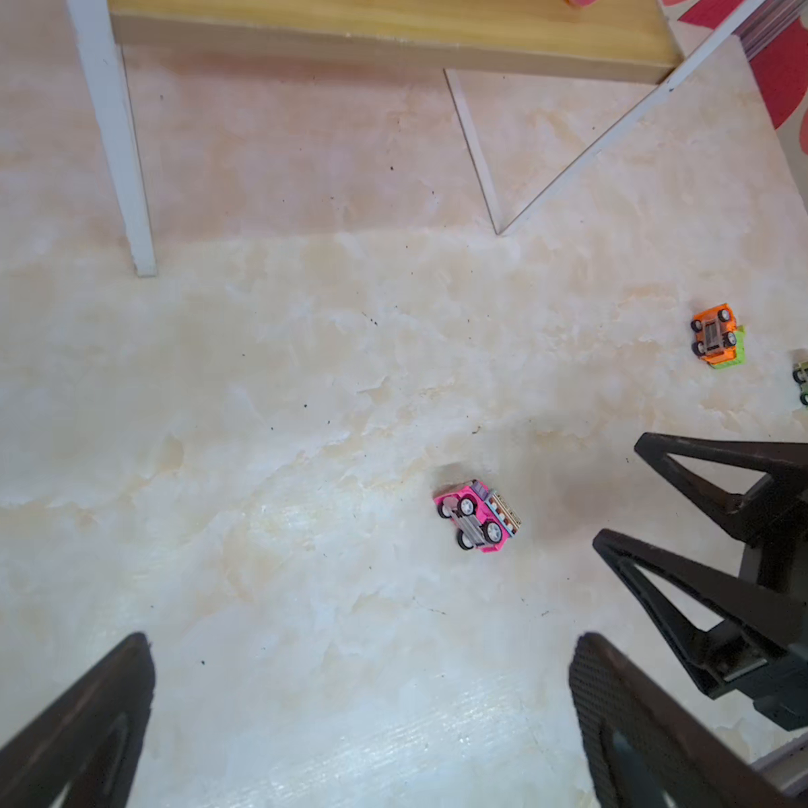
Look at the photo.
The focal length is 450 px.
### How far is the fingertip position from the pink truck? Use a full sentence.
Distance from the claw tips to the pink truck is estimated at 8 inches.

